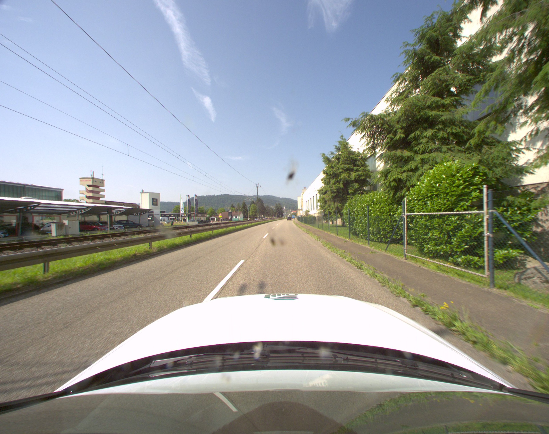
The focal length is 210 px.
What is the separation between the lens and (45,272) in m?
5.17

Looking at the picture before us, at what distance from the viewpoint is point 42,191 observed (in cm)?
3688

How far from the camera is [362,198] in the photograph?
11.5 metres

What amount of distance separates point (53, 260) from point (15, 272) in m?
1.04

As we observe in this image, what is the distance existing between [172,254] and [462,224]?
9874 mm

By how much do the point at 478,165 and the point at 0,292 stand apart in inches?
432

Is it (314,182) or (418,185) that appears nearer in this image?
(418,185)

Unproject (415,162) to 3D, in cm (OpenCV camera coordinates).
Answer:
(489, -188, 732)

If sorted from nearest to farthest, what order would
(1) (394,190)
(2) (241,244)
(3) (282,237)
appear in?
(1) (394,190) < (2) (241,244) < (3) (282,237)

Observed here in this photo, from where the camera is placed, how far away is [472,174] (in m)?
5.39

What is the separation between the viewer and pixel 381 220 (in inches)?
376

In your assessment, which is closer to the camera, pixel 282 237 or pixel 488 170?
pixel 488 170

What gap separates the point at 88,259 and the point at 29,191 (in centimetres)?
4636

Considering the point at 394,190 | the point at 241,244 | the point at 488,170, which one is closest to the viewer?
the point at 488,170

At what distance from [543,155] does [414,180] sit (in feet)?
9.04

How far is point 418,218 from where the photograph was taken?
6.70 metres

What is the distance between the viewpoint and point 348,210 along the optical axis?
12577mm

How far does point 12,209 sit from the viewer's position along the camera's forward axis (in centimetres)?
2153

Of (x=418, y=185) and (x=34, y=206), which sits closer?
(x=418, y=185)

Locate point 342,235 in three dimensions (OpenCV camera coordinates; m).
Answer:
(4.55, 1.37, 14.53)

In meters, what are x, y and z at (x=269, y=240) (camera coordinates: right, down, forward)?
(-0.60, 1.62, 13.51)

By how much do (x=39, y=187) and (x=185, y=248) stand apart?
46468 millimetres

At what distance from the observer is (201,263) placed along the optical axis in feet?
22.6
